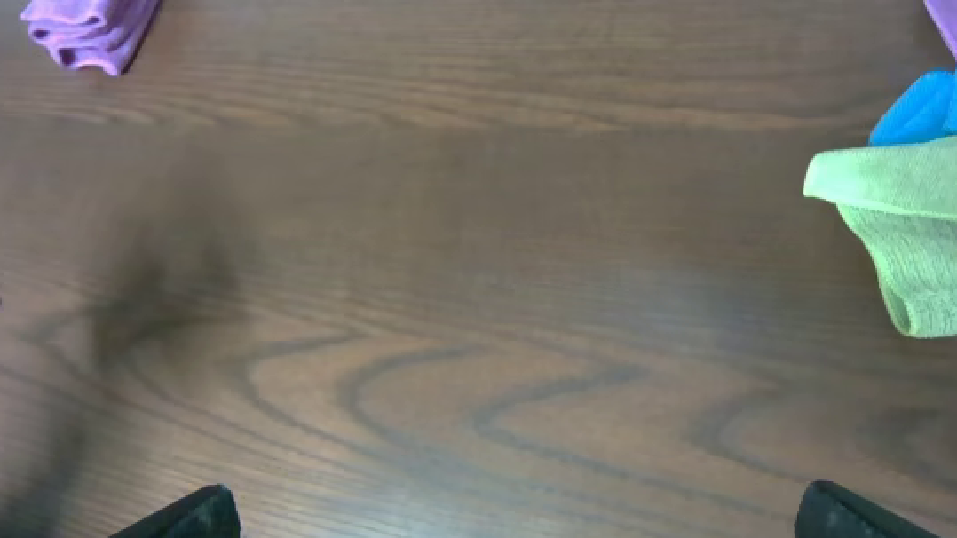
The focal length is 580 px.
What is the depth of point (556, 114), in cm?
44.1
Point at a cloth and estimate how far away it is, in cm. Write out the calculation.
Position in the image: (91, 32)
Edge pixels: (31, 38), (142, 38)
Size in pixels = 142 - 31 = 111 px
True size ≈ 10.7 cm
Depth = focal length · true size / size in pixels = 580 · 10.7 / 111 = 55.9 cm
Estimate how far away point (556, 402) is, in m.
0.36
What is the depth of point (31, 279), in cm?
51.0
